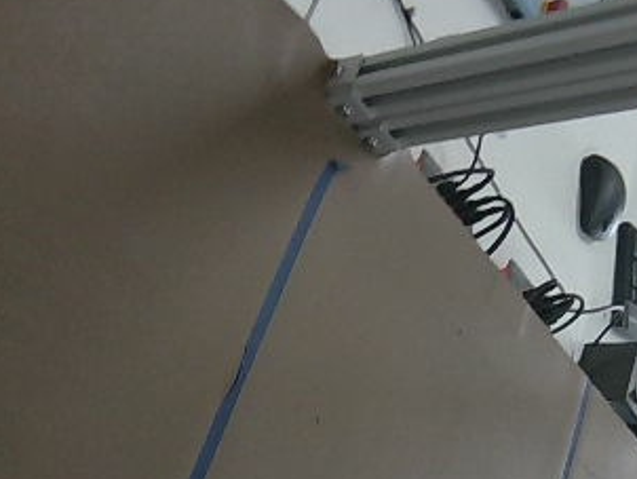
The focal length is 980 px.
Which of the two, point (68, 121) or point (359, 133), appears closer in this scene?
point (68, 121)

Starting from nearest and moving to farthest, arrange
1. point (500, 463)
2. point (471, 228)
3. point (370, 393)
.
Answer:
point (370, 393), point (500, 463), point (471, 228)

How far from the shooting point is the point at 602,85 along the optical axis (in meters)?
0.546

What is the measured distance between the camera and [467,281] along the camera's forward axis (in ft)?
2.495

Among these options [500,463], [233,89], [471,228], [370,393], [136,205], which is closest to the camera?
[136,205]

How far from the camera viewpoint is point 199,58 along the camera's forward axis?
0.570 meters

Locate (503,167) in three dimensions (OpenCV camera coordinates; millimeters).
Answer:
(191, -75, 1012)

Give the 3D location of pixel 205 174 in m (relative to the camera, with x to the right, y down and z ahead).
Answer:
(-0.062, -0.036, 0.565)

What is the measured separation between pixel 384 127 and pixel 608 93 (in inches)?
6.04

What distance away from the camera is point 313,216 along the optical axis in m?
0.629

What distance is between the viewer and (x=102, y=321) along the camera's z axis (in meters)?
0.502

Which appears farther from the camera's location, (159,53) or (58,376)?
(159,53)

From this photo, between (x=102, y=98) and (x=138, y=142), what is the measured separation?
1.14 inches

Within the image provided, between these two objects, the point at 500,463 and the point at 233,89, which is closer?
the point at 233,89

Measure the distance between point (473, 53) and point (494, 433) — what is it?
0.332 metres

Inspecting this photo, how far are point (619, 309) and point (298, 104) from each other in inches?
27.37

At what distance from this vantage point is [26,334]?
0.471 metres

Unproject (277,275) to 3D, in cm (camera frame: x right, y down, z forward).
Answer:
(-2.5, 2.2, 60.1)

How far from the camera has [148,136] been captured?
0.537 m

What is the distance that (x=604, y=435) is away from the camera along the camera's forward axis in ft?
3.045

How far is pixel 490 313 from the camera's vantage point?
30.87 inches

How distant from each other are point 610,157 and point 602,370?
29.2cm
